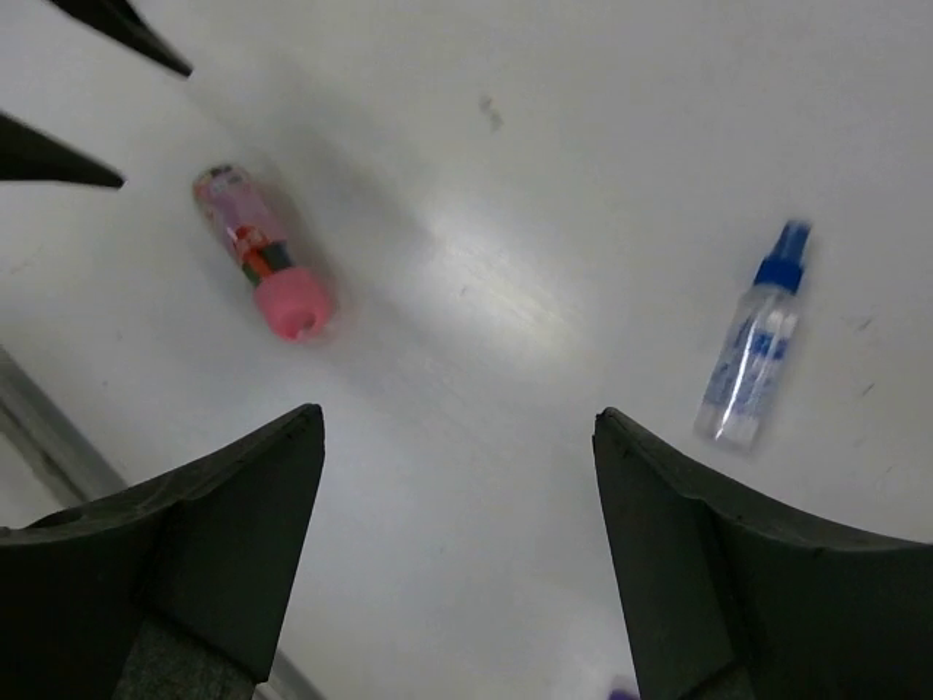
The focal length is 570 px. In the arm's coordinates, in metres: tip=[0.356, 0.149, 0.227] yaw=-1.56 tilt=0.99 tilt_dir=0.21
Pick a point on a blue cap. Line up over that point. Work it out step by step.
Blue cap: at (782, 269)
Where the gripper would land: (571, 407)
Error right in the picture ≈ 0.119 m
Error up in the picture ≈ 0.076 m
Picture right, in the arm's axes = (cos(yaw), sin(yaw)) = (cos(-1.56), sin(-1.56)) = (0.011, -1.000)
Picture up, in the arm's axes = (-sin(yaw), cos(yaw)) = (1.000, 0.011)
Move = error right · picture right + error up · picture up = 0.119 · (0.011, -1.000) + 0.076 · (1.000, 0.011) = (0.077, -0.118) m
New position = tip + move = (0.356, 0.149) + (0.077, -0.118) = (0.433, 0.031) m
Distance to move = √(0.077² + (-0.118)²) = 0.141 m
Lined up before the move (within 0.02 m)? 0.141 ≥ 0.02, so no
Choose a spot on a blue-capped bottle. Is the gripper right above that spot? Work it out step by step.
Blue-capped bottle: at (744, 382)
Where the gripper would land: (571, 407)
Error right in the picture ≈ 0.097 m
Error up in the picture ≈ 0.015 m
Picture right, in the arm's axes = (cos(yaw), sin(yaw)) = (cos(-1.56), sin(-1.56)) = (0.011, -1.000)
Picture up, in the arm's axes = (-sin(yaw), cos(yaw)) = (1.000, 0.011)
Move = error right · picture right + error up · picture up = 0.097 · (0.011, -1.000) + 0.015 · (1.000, 0.011) = (0.016, -0.097) m
New position = tip + move = (0.356, 0.149) + (0.016, -0.097) = (0.372, 0.052) m
Distance to move = √(0.016² + (-0.097)²) = 0.098 m
Lined up (within 0.02 m)? 0.098 ≥ 0.02, so no
